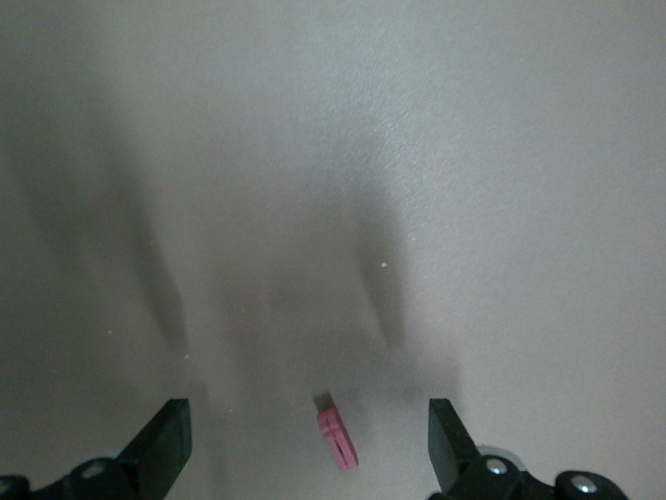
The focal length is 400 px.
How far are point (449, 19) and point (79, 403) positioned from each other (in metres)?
0.22

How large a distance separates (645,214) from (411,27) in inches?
4.76

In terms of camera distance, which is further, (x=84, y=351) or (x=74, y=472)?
(x=84, y=351)

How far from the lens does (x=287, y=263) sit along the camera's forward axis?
0.545ft

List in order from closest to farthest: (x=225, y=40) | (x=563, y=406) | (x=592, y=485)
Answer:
1. (x=592, y=485)
2. (x=225, y=40)
3. (x=563, y=406)

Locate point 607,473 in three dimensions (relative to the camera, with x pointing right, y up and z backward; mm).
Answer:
(123, -99, -181)

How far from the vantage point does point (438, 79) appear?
156 millimetres

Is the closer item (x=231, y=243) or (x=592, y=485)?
(x=592, y=485)

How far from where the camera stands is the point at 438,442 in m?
0.13

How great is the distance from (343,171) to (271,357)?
0.08 meters

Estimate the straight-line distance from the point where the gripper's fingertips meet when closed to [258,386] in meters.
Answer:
0.03

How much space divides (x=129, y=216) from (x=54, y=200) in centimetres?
3.1

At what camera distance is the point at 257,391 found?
0.572ft

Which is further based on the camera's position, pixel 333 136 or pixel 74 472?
pixel 333 136

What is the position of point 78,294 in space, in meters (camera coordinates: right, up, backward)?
(-0.108, -0.017, -0.167)

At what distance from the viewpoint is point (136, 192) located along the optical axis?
0.16 meters

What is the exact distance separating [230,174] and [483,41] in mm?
111

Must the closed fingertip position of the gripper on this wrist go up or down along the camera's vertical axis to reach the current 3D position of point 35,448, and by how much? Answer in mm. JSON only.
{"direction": "down", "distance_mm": 24}

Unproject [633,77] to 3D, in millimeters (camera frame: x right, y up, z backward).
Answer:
(115, 69, -155)

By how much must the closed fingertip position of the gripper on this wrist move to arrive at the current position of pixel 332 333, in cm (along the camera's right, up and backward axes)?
(0.9, 2.9, -0.7)

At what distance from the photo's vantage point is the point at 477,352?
0.17 meters

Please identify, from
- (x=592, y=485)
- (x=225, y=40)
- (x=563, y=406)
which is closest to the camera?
(x=592, y=485)

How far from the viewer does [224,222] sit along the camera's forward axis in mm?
163

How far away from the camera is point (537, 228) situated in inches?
6.47

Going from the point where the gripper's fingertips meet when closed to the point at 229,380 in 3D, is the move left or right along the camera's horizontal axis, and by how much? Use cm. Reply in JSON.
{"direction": "left", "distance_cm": 3.6}

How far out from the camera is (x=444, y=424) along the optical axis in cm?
12.8

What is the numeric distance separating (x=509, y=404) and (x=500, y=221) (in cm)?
8.1
